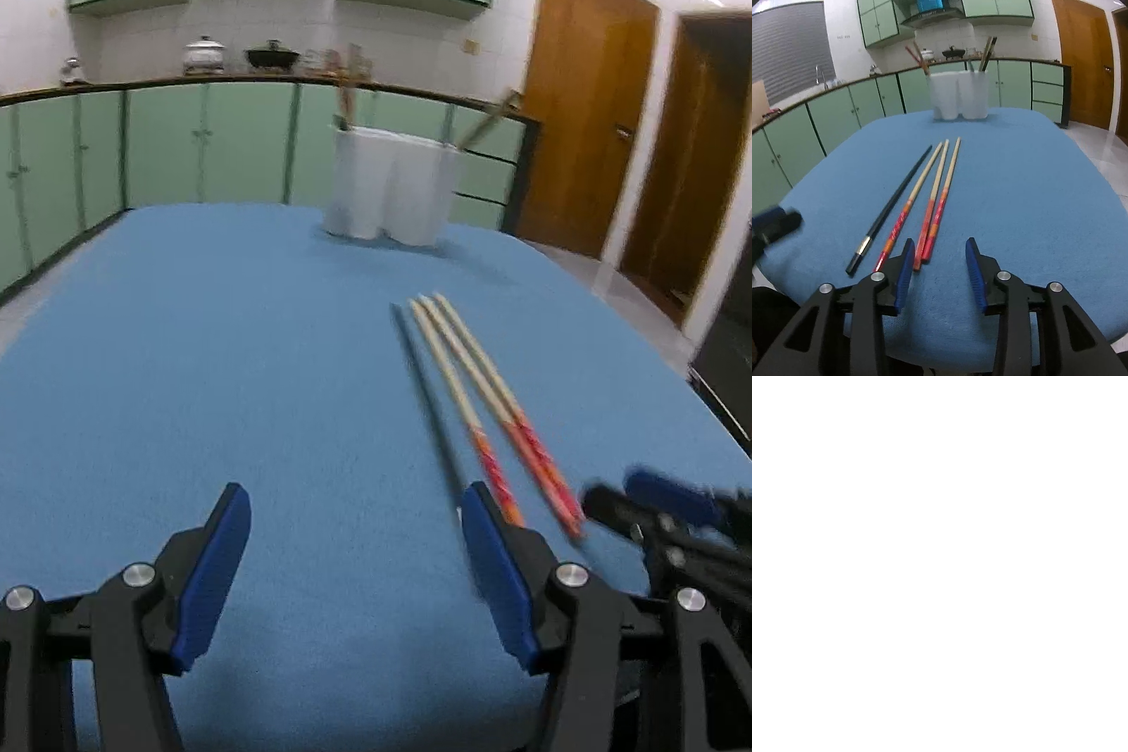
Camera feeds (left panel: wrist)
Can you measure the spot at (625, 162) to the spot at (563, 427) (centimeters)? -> 307 centimeters.
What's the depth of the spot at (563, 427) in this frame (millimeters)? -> 254 millimeters.
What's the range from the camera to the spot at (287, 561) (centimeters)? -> 16 centimeters.
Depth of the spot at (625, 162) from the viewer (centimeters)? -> 238 centimeters.
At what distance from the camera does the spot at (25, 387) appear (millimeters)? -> 200 millimeters.
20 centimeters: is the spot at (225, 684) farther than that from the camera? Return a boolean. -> False
